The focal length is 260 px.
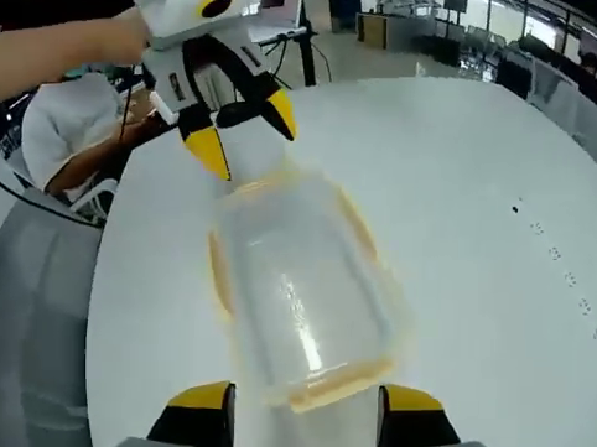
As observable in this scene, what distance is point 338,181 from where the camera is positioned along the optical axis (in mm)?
328

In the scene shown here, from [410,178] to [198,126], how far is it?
0.26 m

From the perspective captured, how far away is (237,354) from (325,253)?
0.13m

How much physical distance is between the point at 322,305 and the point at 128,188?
0.41 metres

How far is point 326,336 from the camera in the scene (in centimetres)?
20.4

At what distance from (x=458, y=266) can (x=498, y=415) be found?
155 millimetres

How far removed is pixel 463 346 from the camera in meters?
0.18

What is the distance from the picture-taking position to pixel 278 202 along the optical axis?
0.32m

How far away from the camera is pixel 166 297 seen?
0.25 metres

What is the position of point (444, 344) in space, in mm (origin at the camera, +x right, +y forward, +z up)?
(126, 181, -100)

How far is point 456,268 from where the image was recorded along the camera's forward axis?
0.746 ft

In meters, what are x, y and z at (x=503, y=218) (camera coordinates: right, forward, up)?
(0.262, 0.260, 0.017)

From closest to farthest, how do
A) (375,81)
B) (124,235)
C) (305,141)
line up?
(124,235)
(305,141)
(375,81)

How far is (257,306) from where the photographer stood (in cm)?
23.1

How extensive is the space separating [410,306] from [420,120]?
1.202 feet

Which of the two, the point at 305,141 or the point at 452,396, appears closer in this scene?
the point at 452,396

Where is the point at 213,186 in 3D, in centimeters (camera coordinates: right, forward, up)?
(-12.1, 36.0, 5.6)

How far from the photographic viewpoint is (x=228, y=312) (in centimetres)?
23.0

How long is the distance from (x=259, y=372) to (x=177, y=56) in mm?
269

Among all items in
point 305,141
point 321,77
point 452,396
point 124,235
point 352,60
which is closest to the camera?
point 452,396

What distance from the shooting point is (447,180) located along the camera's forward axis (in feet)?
1.02

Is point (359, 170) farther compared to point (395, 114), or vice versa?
point (395, 114)

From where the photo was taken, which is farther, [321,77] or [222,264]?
[321,77]
